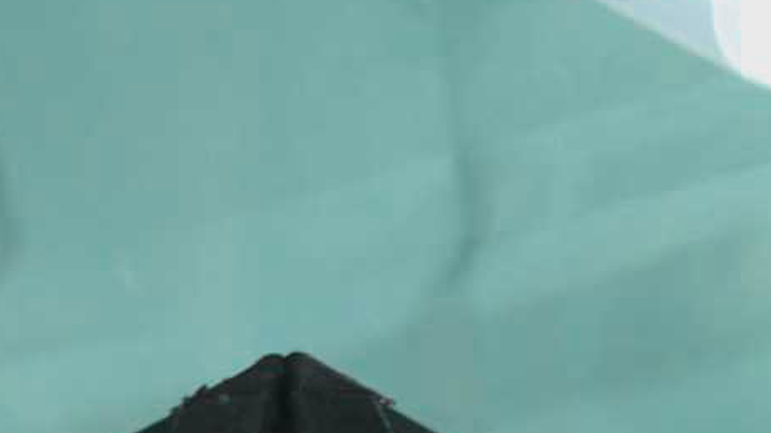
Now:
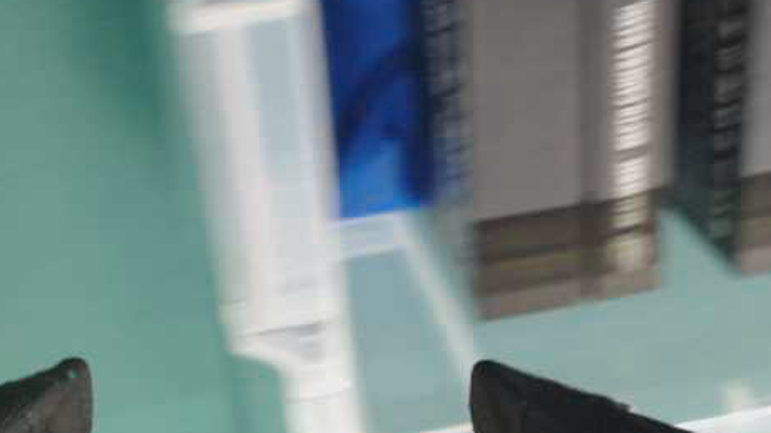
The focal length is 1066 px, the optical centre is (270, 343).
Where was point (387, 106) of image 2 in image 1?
out of view
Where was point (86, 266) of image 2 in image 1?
[322, 9]
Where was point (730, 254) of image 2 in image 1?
out of view
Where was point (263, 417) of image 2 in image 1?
[496, 181]
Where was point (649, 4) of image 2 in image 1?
out of view
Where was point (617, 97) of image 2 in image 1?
out of view
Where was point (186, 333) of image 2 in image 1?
[423, 85]
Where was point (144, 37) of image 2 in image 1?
out of view
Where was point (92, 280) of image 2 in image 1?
[329, 25]
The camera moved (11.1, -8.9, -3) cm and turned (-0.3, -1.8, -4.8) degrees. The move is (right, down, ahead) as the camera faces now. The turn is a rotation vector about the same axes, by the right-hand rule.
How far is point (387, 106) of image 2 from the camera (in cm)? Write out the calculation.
Match in image 1: out of view, so can't triangulate
Depth by eye ≈ 34.9 cm
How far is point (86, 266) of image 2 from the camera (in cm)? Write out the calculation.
Match in image 1: (322, 9)
Lens distortion: small
With the camera's turn undone = (322, 9) rotated by (0.3, 1.8, 4.8) degrees = (384, 9)
Shift in x = 384 − 86 = 298 px
Pixels from centre = 384 − 270 = 114 px
Depth = (focal length × move right − pixels from centre × move ahead) ÷ shift = (1066 × 11.1 − 114 × (-3)) ÷ 298 = (11832.6 − (-342)) ÷ 298 = 12174.6 ÷ 298 = 40.9 cm
